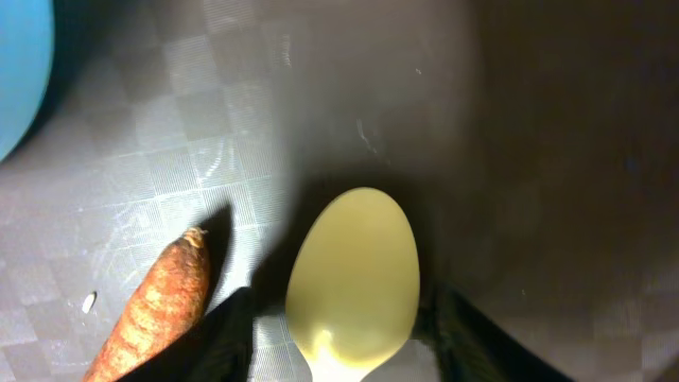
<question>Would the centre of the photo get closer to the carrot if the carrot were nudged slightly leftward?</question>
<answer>No</answer>
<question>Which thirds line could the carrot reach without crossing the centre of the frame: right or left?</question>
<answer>Left</answer>
